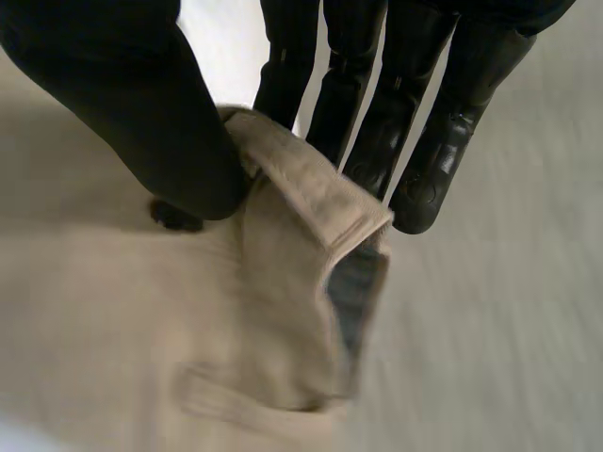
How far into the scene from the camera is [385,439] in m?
0.562

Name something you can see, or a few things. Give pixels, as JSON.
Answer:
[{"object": "lifted waistband", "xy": [312, 188]}]

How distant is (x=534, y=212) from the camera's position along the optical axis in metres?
0.537

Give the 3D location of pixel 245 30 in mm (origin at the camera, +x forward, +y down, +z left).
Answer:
(513, -268, 74)

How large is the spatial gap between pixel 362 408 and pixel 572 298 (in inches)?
13.46

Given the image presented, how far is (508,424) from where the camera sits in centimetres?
50.5

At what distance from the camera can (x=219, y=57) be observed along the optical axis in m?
0.434

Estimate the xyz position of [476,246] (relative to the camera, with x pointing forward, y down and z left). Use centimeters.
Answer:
(55.9, 3.5, -26.9)

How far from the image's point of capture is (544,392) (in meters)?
0.496

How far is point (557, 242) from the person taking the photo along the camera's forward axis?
1.704 feet

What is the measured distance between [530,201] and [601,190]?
8.6cm

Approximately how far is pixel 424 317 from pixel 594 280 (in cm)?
22.8

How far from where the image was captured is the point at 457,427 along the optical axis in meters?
0.528

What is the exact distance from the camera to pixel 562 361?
1.621ft

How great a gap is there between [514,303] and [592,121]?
0.935 feet
